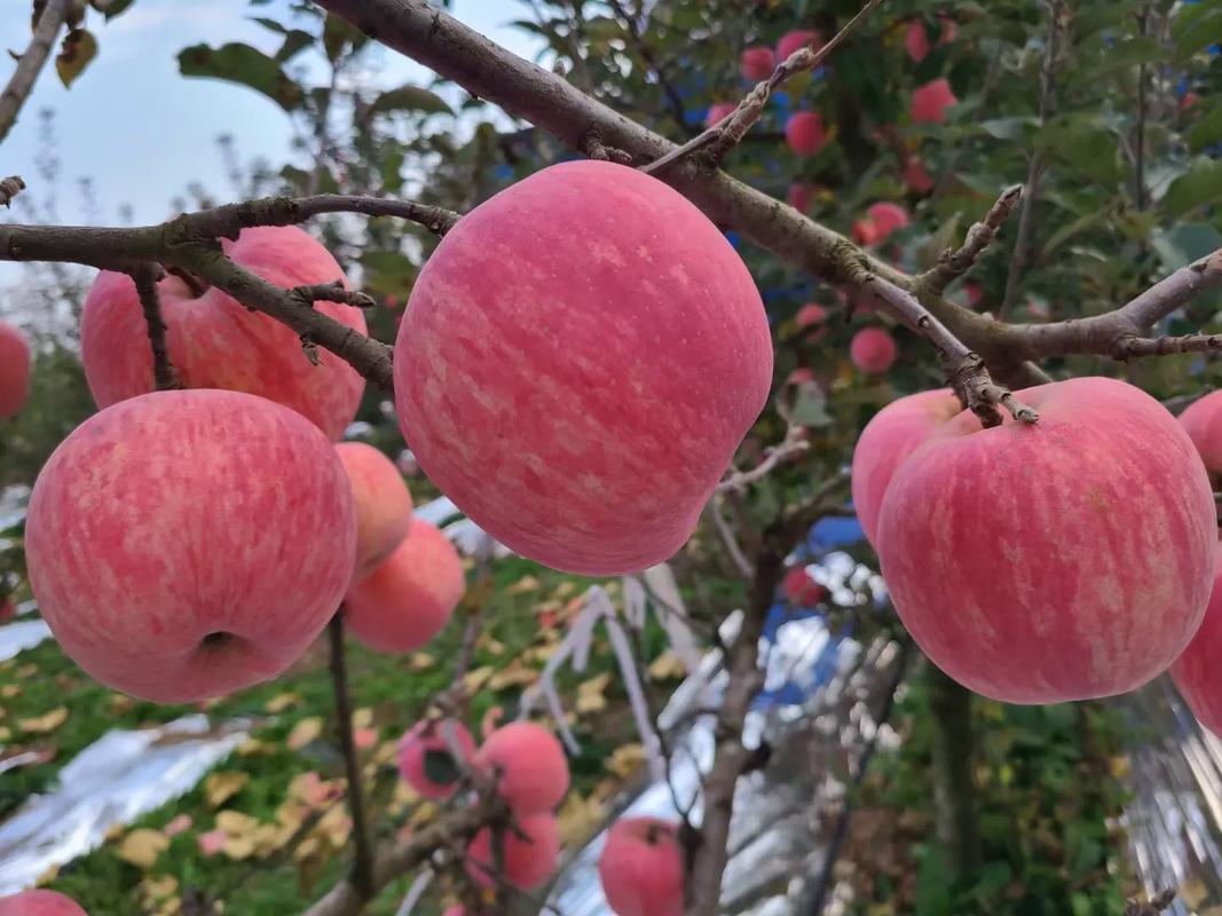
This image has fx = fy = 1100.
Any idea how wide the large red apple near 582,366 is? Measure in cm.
Around 8.7 cm.
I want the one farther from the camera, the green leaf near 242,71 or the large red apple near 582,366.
The green leaf.
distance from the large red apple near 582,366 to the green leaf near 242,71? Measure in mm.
Around 319 mm.
